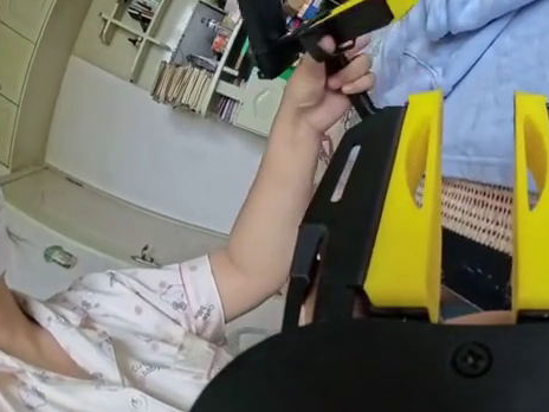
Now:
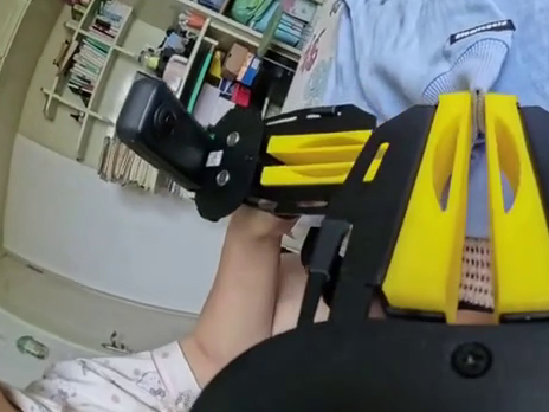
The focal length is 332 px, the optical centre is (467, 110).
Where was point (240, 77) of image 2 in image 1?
[301, 14]
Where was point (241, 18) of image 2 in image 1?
out of view
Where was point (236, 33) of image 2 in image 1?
out of view
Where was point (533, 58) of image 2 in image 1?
out of view
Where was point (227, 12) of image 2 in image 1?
out of view
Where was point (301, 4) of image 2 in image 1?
out of view
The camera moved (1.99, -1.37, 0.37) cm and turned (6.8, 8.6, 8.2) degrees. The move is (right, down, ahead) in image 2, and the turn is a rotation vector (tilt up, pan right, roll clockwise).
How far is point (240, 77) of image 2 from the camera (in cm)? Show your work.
In image 1: (301, 14)
Lens distortion: too large to triangulate
Depth ~ 341.2 cm
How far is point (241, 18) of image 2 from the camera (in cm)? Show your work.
In image 1: out of view, so can't triangulate
Depth ~ 343.5 cm
